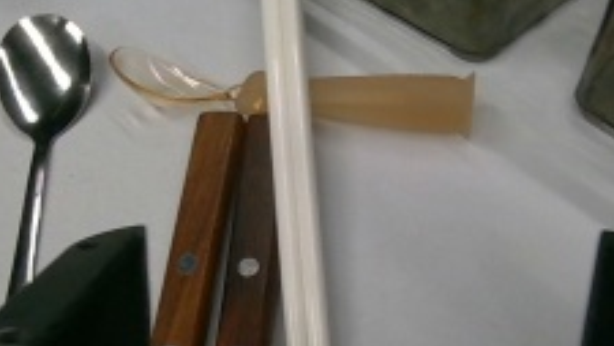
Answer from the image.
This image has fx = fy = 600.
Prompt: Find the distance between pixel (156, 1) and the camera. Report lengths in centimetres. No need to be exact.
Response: Close to 27 cm.

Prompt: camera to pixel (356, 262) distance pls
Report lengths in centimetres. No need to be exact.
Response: Approximately 17 cm.

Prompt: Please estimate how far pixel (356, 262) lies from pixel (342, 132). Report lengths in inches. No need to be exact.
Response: Around 2 in, point to point.

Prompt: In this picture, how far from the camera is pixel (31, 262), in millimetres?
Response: Depth: 182 mm.

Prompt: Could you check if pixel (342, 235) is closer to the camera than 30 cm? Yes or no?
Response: yes

